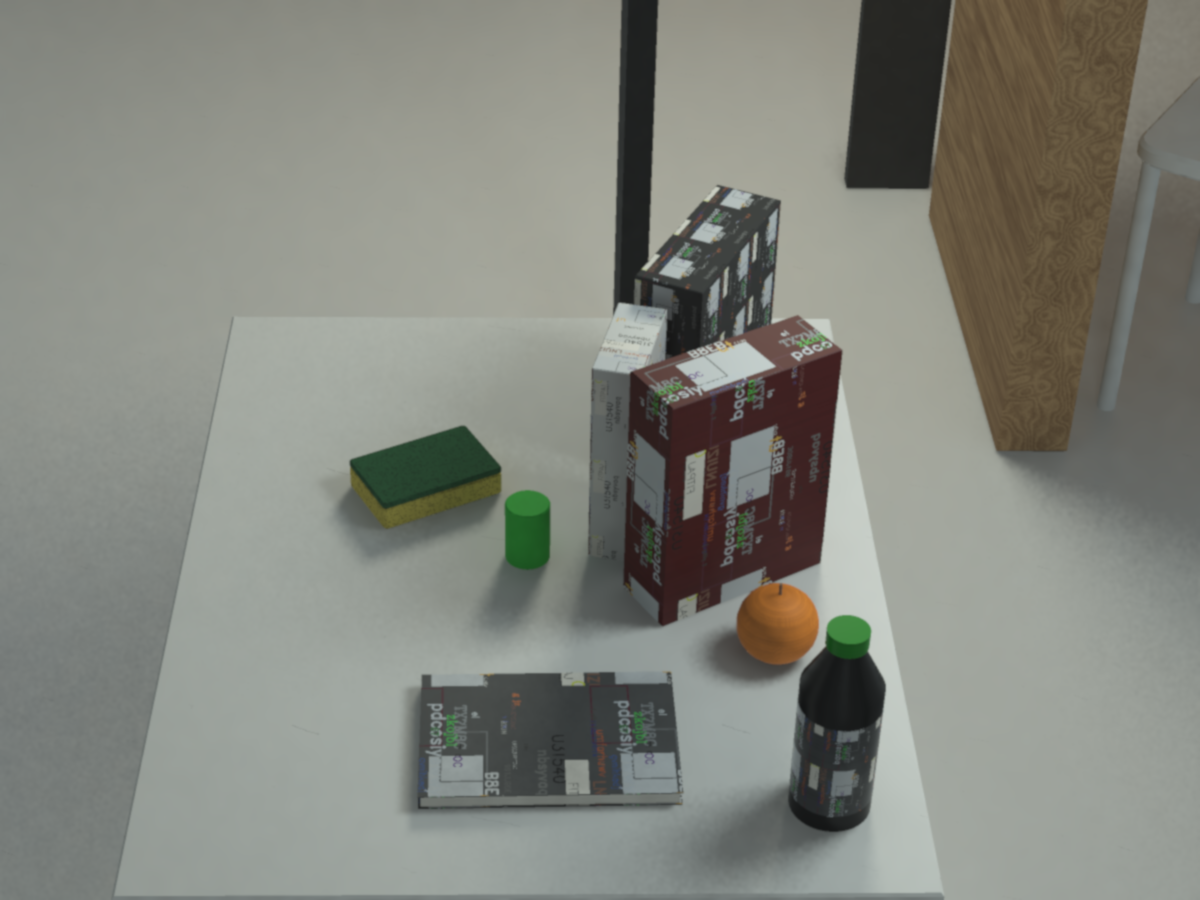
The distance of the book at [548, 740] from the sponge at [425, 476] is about 0.3 m.
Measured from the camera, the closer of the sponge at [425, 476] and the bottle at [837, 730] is the bottle.
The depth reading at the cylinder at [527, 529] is 1.7 m.
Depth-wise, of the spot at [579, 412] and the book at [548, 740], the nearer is the book at [548, 740].
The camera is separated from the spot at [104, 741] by 2.8 m.
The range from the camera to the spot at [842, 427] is 1.9 m.
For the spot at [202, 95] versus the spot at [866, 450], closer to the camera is the spot at [866, 450].
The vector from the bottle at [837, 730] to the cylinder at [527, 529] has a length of 0.4 m.
